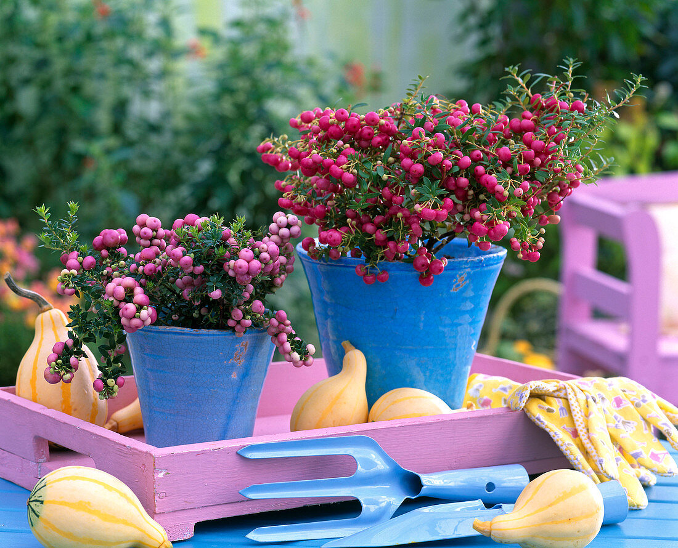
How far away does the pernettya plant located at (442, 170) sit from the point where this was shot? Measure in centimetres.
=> 100.4
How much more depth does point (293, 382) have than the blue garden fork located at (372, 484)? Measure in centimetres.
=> 23.4
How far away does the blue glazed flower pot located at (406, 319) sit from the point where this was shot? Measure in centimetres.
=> 107.1
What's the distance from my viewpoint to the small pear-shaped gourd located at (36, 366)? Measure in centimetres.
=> 104.9
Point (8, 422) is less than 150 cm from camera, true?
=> yes
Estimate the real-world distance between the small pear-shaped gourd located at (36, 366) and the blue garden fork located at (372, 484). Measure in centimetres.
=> 30.5
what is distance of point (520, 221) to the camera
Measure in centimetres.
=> 100.8
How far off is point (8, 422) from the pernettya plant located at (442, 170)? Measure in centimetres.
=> 41.7
